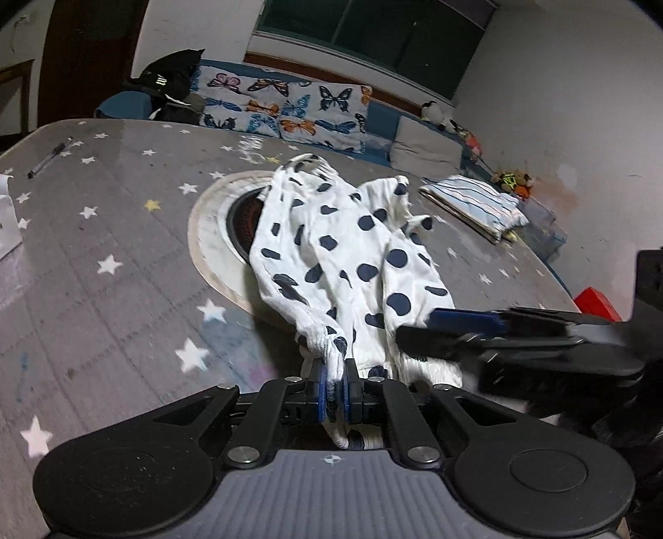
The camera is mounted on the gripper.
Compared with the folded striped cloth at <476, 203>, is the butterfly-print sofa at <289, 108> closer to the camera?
no
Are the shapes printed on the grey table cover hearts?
No, they're stars.
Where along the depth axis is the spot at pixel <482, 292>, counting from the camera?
0.40 meters
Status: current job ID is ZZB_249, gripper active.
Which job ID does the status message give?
The status message gives the job ID as ZZB_249.
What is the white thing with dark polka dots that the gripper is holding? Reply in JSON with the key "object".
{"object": "piece of fabric"}
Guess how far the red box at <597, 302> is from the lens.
1.12 meters
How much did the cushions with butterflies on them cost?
The photo can't tell me what the butterfly cushions cost.
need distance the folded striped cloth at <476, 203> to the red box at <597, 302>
1.16 meters
